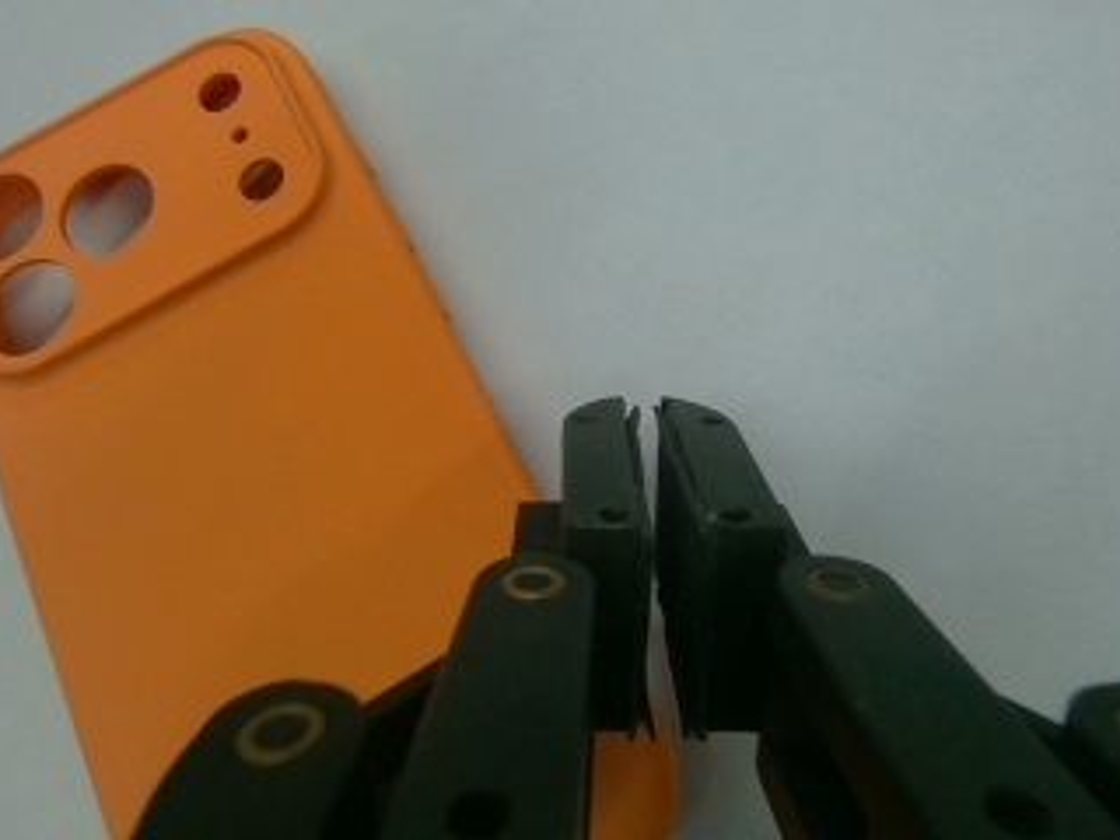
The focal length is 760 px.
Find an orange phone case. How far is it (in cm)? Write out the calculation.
Position in the image: (260, 477)
Endpoints: (12, 515), (436, 299)
Size in the image = √((436 - 12)² + (515 - 299)²) = 476 px
True size ≈ 7.5 cm
Depth = focal length × true size / size in the image = 760 × 7.5 / 476 = 12.0 cm
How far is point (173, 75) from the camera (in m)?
0.132
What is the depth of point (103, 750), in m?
0.107
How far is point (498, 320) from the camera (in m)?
0.127
